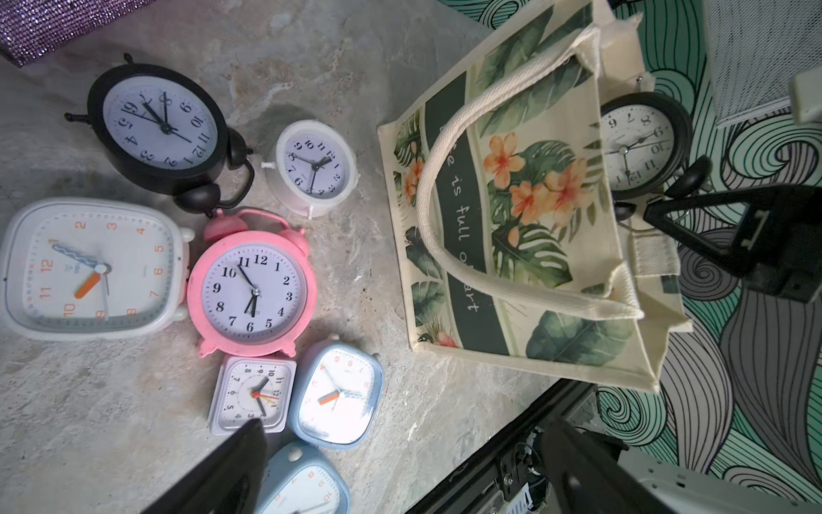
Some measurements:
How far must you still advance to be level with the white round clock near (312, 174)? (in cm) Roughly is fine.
roughly 26 centimeters

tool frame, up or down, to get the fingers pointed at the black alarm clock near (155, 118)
up

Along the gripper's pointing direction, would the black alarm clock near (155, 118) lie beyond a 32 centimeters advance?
no

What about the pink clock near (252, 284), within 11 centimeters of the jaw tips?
no

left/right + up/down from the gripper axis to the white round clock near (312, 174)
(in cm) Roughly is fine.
10 centimeters left, then 3 centimeters up

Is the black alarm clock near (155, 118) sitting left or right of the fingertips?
left

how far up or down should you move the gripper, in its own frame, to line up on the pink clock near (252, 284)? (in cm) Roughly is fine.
5 centimeters down

